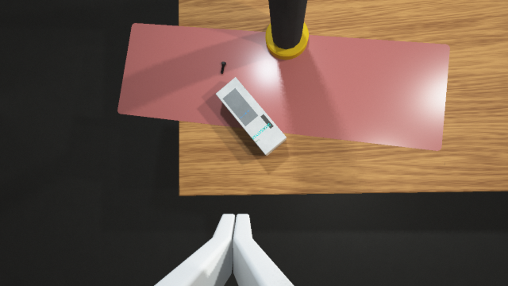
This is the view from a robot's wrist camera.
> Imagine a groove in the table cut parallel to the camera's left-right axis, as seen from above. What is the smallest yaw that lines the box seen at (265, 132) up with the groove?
51 degrees
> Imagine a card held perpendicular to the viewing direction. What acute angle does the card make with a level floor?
8 degrees
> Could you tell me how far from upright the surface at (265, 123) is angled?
90 degrees
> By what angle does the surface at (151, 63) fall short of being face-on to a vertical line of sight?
0 degrees
